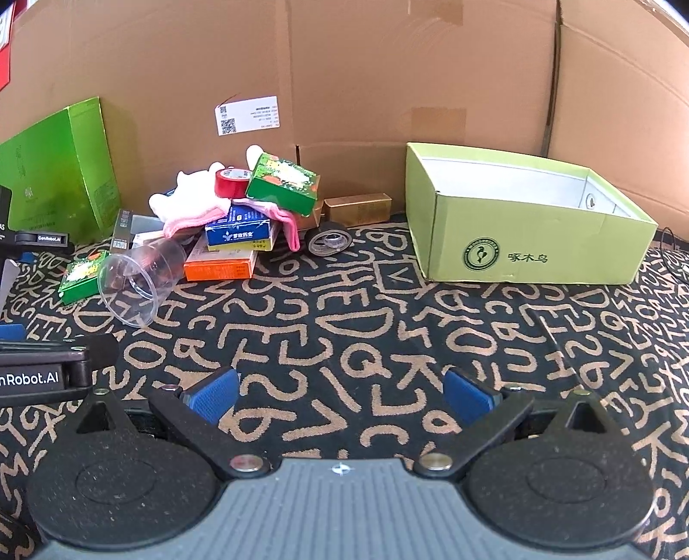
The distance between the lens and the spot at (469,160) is 34.7 cm.
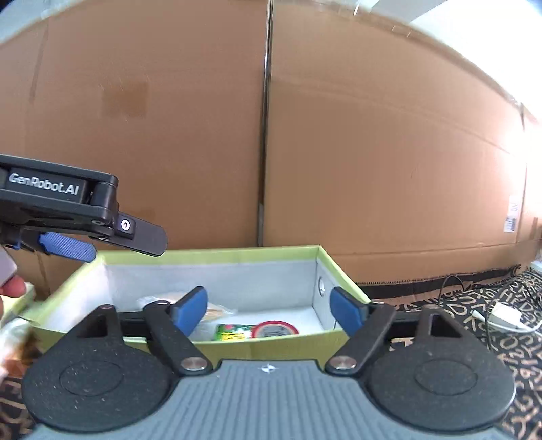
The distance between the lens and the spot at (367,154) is 30.3 cm.
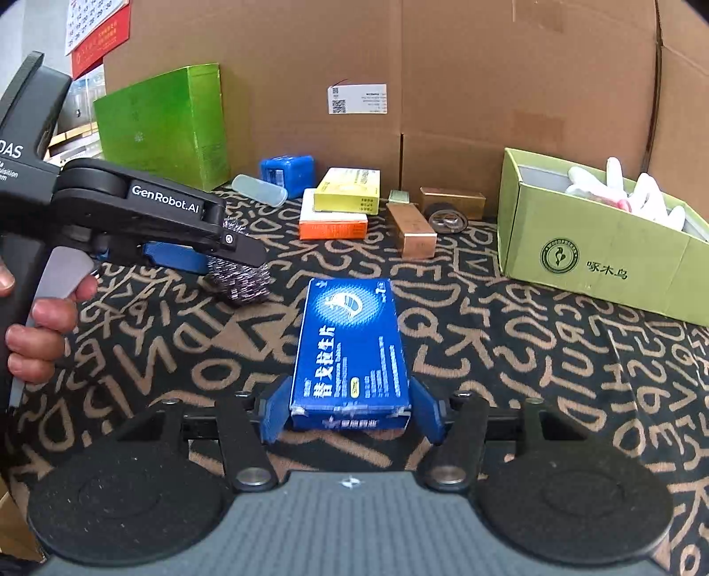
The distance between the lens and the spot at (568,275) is 24.0 cm.
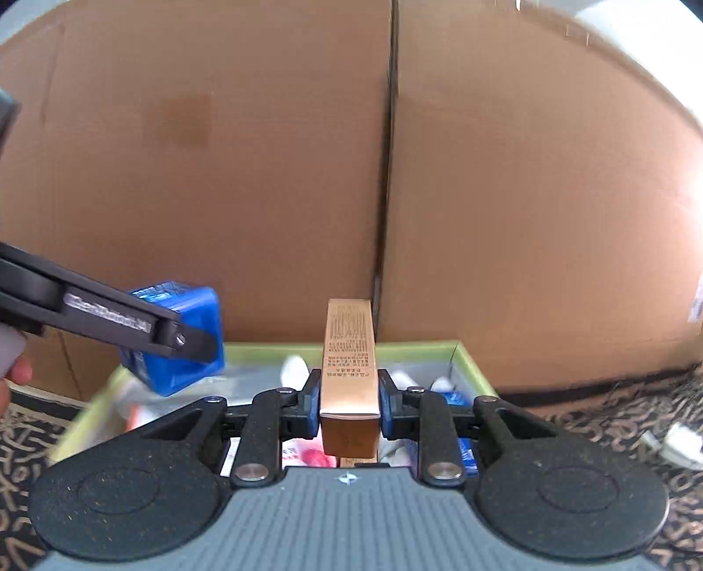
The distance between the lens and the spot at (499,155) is 25.9 cm.
